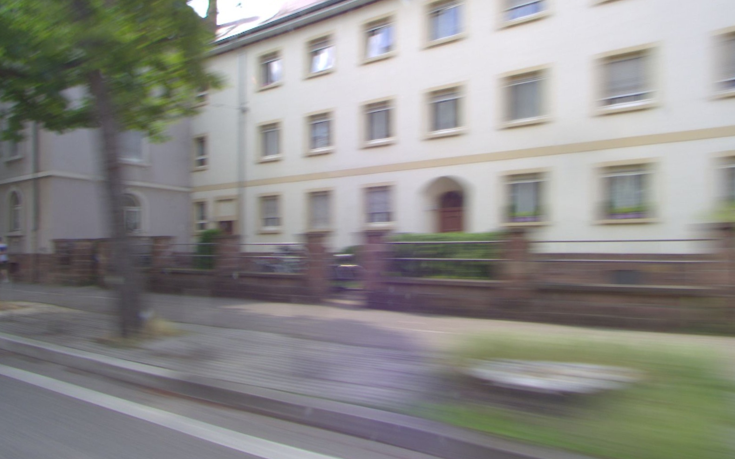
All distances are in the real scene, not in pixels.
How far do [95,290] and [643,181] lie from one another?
16731mm

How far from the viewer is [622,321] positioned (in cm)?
714

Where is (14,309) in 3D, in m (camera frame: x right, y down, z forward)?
(-7.92, 1.73, 10.36)

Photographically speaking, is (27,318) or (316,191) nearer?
(27,318)

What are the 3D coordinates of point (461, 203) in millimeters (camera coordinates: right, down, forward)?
(3819, -1018, 18479)

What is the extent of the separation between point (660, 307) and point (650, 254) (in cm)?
602

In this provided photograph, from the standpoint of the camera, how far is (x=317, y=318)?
28.9 feet

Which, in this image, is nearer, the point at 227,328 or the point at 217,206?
the point at 227,328

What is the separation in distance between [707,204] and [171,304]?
13561 millimetres

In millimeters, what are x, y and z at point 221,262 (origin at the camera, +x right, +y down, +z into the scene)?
(-3917, 856, 12331)

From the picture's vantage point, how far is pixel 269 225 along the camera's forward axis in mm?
20170

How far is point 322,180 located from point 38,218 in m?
11.2

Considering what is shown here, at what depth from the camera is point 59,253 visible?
17.3 m

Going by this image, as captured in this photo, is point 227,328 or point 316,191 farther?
point 316,191

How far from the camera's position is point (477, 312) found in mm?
8419

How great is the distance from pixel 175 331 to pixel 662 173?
40.2 feet

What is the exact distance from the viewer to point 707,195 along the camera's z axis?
1147 cm

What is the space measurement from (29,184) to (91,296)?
31.0ft

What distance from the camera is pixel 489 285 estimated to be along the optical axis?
830 cm

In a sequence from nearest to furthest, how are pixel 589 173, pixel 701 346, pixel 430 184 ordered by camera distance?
pixel 701 346 < pixel 589 173 < pixel 430 184

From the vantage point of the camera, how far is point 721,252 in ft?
21.6

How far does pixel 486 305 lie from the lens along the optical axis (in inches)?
328

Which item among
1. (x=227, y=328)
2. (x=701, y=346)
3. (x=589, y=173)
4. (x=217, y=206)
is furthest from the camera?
(x=217, y=206)
